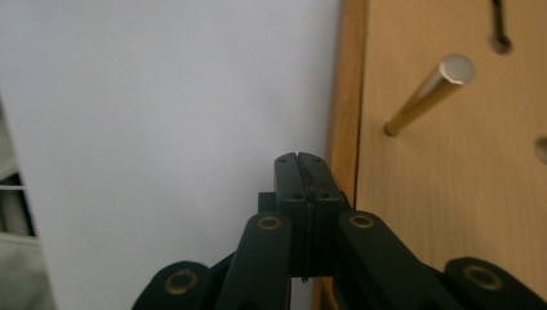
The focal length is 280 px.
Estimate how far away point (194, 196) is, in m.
0.120
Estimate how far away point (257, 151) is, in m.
0.124
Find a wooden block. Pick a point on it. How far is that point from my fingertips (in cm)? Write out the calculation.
Where the fingertips would meet: pixel (295, 171), depth ~ 11.2 cm
Wooden block: pixel (452, 194), depth ~ 8.4 cm
Ahead = object depth - fingertip depth = 8.4 - 11.2 = -2.8 cm
Right of the fingertips ~ 4.5 cm
Down from the fingertips ~ 0.5 cm
Straight-line distance = sqrt(ahead**2 + right**2 + down**2) = sqrt((-2.8)**2 + 4.5**2 + 0.5**2) = 5.3 cm
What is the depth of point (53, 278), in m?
0.114
